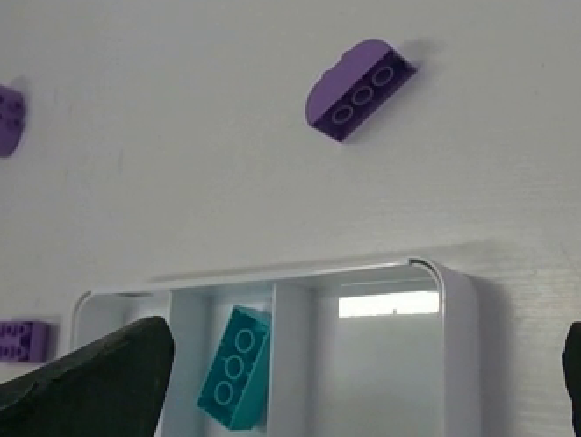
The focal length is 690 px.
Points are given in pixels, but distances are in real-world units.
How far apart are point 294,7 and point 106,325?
247mm

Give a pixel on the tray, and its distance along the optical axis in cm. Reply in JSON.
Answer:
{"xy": [464, 415], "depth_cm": 31.1}

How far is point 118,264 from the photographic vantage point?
1.708 feet

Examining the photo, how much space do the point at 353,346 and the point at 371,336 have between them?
0.041 ft

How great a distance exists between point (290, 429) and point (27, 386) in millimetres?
287

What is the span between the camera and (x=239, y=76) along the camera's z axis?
48.7 cm

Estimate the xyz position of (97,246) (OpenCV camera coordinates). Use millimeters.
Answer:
(-142, 22, 540)

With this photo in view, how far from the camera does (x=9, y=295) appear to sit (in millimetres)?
599

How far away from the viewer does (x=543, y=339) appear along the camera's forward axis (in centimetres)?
31.5

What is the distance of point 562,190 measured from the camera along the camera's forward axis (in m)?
0.33

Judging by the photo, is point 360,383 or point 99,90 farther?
point 99,90

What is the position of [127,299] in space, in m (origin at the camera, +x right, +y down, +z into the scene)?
(-0.107, 0.055, 0.479)

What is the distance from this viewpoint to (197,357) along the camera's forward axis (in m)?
0.43

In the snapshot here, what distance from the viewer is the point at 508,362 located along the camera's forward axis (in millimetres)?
324

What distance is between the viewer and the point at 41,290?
0.57m

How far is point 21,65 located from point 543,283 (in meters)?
0.53

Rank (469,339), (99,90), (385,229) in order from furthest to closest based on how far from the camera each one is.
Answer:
(99,90) → (385,229) → (469,339)

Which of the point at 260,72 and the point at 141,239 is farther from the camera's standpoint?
the point at 141,239
